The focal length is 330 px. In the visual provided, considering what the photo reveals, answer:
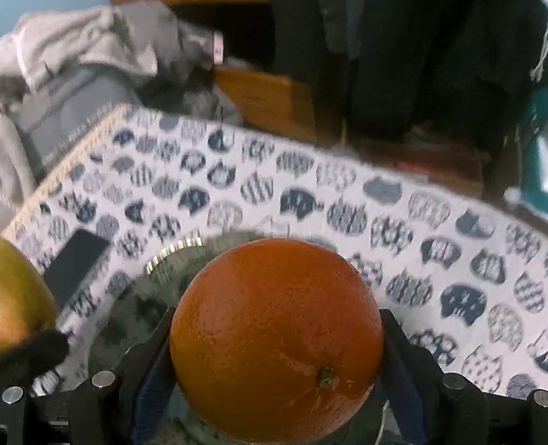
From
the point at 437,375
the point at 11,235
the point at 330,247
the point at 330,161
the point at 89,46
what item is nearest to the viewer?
the point at 437,375

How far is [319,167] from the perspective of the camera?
1.154 feet

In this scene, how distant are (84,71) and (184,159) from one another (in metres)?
0.255

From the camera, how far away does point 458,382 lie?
0.067m

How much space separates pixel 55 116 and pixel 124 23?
0.228m

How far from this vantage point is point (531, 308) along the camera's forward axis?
224 millimetres

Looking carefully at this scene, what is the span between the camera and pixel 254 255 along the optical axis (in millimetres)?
91

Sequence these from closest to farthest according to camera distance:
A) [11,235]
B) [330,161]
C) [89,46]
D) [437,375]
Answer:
[437,375]
[330,161]
[11,235]
[89,46]

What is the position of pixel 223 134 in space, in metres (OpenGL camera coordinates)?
(-0.064, 0.110, -0.405)

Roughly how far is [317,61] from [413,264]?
41.5cm

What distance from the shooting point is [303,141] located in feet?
2.810

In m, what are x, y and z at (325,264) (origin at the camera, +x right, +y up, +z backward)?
(0.014, -0.011, -0.089)

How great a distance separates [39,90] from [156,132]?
21.7cm

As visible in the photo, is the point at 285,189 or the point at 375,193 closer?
the point at 375,193

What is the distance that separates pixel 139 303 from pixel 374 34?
0.453 m

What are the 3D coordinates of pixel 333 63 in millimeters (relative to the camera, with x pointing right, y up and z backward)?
(104, 280, -533)

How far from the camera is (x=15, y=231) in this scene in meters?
0.389

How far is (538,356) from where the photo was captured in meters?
0.202

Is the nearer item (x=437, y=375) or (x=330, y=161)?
(x=437, y=375)

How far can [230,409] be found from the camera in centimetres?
7.6

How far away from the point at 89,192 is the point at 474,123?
65.5cm

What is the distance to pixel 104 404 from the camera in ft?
0.205

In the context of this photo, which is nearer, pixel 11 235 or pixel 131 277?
pixel 131 277
